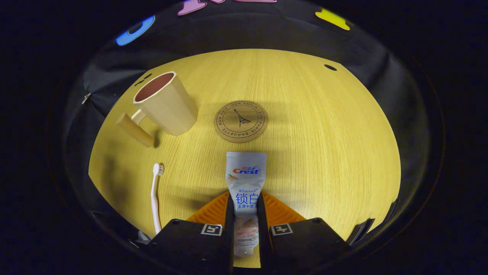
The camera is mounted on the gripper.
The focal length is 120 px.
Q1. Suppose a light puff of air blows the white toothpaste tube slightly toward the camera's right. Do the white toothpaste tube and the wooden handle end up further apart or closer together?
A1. further apart

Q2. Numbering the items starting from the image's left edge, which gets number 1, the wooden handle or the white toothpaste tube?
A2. the wooden handle

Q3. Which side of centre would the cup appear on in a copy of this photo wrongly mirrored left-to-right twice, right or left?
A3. left

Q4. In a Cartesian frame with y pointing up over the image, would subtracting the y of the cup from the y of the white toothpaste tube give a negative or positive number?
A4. negative

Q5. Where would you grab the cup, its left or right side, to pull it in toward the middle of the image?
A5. right

